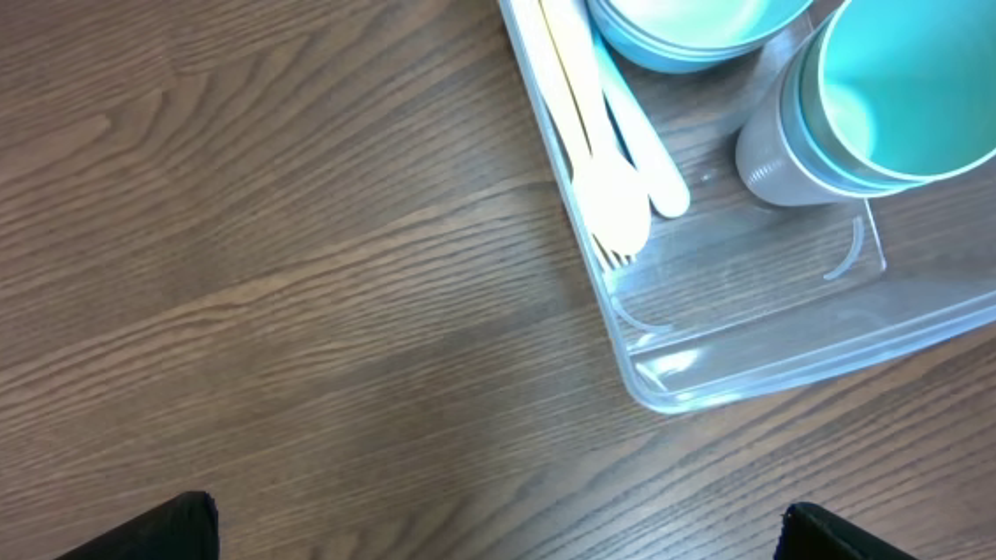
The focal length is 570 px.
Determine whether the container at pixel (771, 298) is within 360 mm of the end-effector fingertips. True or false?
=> True.
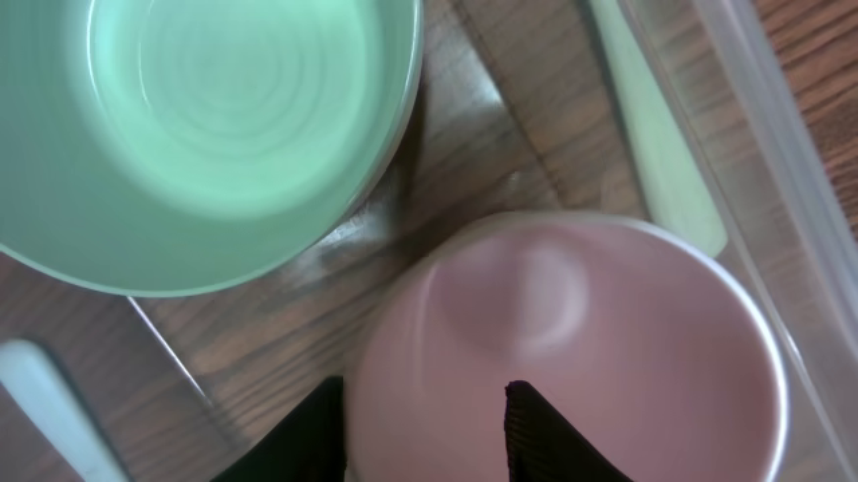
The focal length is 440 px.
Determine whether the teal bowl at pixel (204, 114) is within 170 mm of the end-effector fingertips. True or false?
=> True.
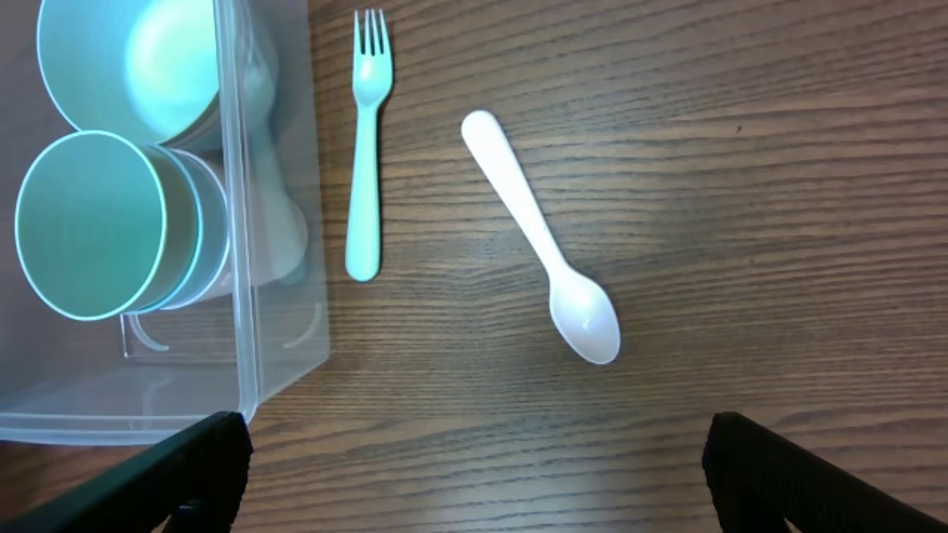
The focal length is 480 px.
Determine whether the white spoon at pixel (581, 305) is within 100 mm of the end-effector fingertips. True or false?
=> False.
